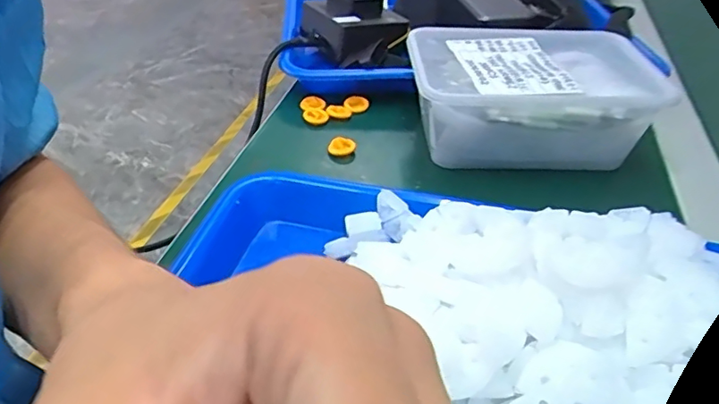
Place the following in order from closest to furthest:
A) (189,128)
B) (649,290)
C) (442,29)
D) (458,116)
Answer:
(649,290)
(458,116)
(442,29)
(189,128)

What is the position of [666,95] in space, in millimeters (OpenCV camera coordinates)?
(194, -67, 356)

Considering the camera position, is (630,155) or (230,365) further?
(630,155)

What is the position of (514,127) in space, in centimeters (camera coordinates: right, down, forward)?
(10.2, -4.9, 37.2)

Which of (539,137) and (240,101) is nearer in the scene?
(539,137)

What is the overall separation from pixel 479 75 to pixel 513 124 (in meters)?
0.044

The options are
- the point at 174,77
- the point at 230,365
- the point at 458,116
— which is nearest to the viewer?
the point at 230,365

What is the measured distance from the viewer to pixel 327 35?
50.0cm

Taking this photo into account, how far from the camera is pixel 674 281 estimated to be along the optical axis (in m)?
0.222

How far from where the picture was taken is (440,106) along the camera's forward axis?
361mm

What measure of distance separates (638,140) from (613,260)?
199 mm

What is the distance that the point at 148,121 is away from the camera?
1714mm

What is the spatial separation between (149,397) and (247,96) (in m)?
1.807

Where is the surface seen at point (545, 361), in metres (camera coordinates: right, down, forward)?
(0.069, 0.059, 0.209)

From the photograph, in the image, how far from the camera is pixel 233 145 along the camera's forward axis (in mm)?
1638

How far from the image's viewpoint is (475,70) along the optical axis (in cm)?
39.2

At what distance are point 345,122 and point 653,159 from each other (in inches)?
8.84

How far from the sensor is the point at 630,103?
0.359 metres

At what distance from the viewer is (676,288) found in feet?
0.724

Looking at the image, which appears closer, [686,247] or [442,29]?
[686,247]

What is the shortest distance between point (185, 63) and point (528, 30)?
1877 mm

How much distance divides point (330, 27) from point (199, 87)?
161.5cm

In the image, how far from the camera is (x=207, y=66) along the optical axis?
6.740ft
